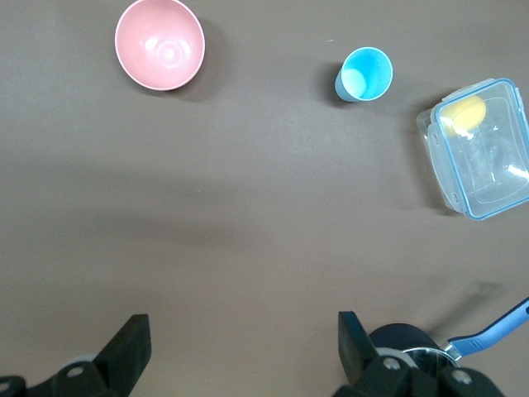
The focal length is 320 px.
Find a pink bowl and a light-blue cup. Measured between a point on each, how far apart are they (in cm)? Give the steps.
Pink bowl: pixel (160, 45), depth ≈ 51.8 cm
Light-blue cup: pixel (364, 78), depth ≈ 53.5 cm
Gap across the image ≈ 34.1 cm
Depth gap = 53.5 − 51.8 = 1.7 cm
Straight-line distance = √(gap across the image² + depth gap²) = √(34.1² + 1.7²) = 34.1 cm
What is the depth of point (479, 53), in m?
0.542
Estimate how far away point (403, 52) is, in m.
0.538
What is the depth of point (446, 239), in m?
0.592
